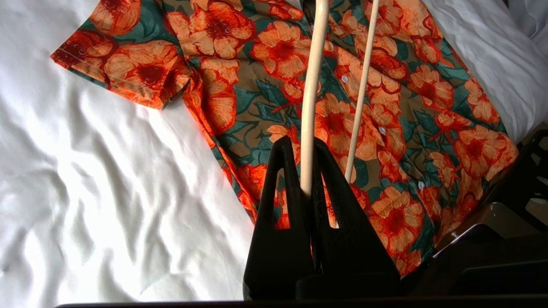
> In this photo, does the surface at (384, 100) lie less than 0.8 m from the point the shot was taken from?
Yep
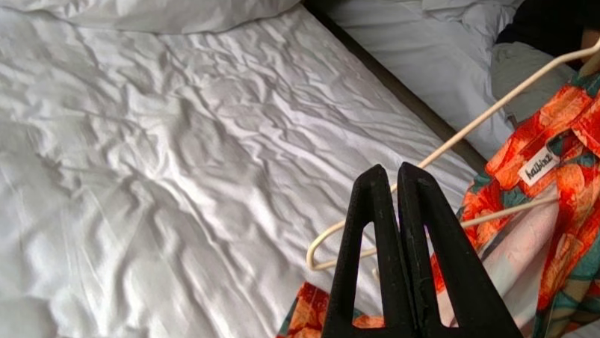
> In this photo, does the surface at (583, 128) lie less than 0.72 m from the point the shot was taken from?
Yep
